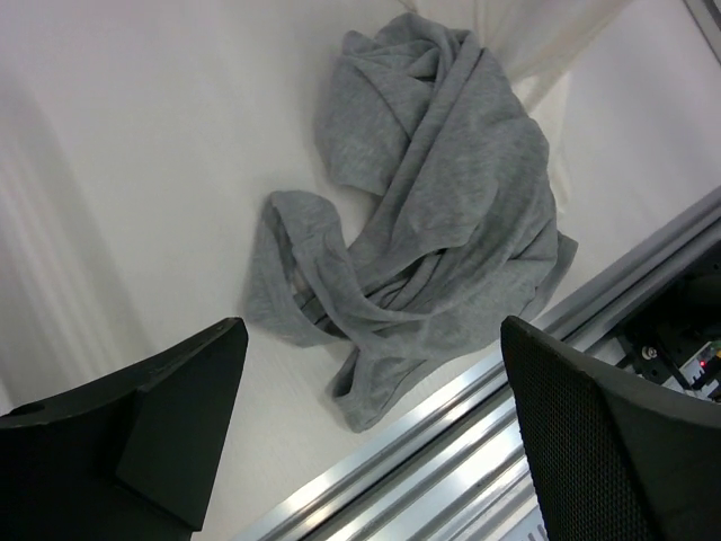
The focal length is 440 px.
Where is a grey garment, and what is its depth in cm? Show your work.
Position in the image: (426, 129)
Endpoints: (247, 306), (526, 116)
Apparent size = sqrt((526 - 247)^2 + (306 - 116)^2) = 338 px
Physical size: about 24.1 cm
Distance = focal length * physical size / apparent size = 440 * 24.1 / 338 = 31.4 cm
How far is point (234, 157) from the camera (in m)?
0.340
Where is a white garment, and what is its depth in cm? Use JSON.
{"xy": [536, 38], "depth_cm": 31.0}
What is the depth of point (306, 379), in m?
0.332
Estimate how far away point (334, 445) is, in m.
0.331
